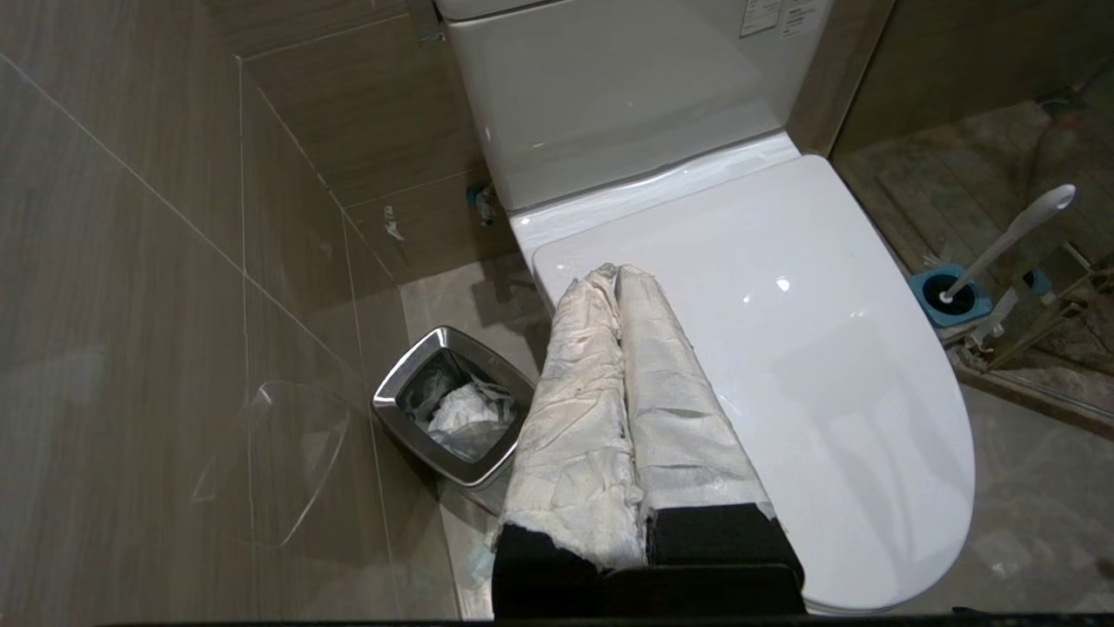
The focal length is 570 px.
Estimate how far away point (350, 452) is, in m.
0.706
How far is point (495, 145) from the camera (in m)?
0.640
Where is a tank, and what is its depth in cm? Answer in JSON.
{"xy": [616, 85], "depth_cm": 61.5}
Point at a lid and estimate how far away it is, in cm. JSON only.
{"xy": [763, 253], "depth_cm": 66.2}
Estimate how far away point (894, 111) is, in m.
1.121
